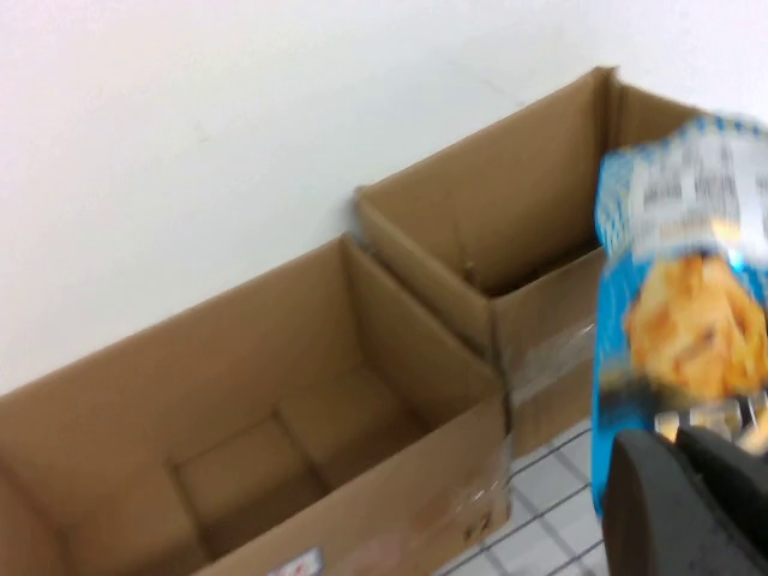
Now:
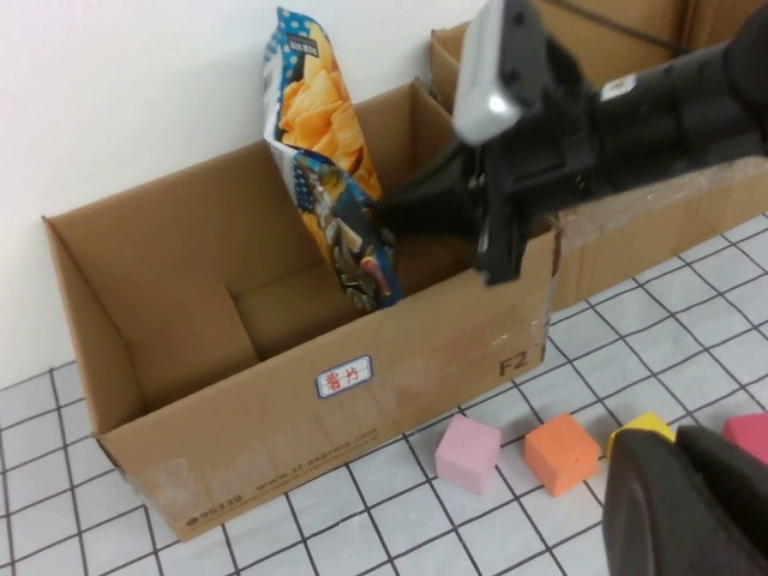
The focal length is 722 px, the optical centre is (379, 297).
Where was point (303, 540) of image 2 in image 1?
out of view
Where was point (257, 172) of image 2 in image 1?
[196, 337]
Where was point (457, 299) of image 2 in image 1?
[410, 474]
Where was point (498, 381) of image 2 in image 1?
[465, 545]
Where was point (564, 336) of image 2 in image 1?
[529, 487]
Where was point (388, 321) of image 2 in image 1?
[335, 508]
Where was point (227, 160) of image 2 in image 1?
[161, 330]
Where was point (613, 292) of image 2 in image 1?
[574, 432]
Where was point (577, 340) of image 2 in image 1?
[543, 491]
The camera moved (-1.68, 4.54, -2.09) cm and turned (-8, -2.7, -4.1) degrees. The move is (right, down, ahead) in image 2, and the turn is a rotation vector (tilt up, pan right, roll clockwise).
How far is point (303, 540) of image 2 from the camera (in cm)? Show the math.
Same point in image 1: out of view, so can't triangulate
Depth by eye ≈ 51.2 cm
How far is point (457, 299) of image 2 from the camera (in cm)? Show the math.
Same point in image 1: (410, 474)
Lens distortion: small
With the camera's turn undone = (410, 474) rotated by (8, 2.7, 4.1) degrees = (434, 373)
Shift in y = 373 - 299 = 74 px
Pixels from centre = 373 - 297 = 76 px
Depth = (focal length × move down - pixels from centre × move ahead) / shift = (722 × 4.54 - 76 × (-2.09)) / 74 = (3277.88 - (-158.84)) / 74 = 3436.72 / 74 = 46.4 cm
